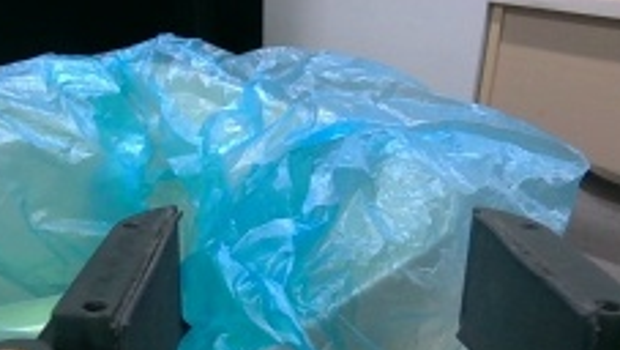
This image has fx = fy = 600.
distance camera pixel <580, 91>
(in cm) 144.1 cm
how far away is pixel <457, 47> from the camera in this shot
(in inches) 61.4 in
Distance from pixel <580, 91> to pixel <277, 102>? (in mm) 1416 mm
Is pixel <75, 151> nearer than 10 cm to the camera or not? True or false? False
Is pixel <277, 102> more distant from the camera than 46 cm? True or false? False
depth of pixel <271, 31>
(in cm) 190.7 cm
